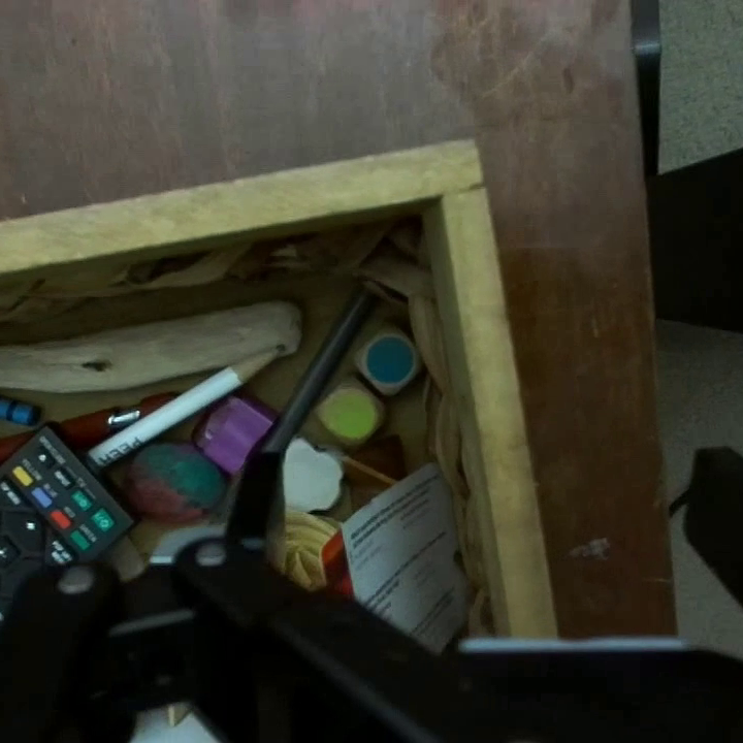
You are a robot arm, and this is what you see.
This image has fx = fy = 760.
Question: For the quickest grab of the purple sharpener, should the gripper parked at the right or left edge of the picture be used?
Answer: left

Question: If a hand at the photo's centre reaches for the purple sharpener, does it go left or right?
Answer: left

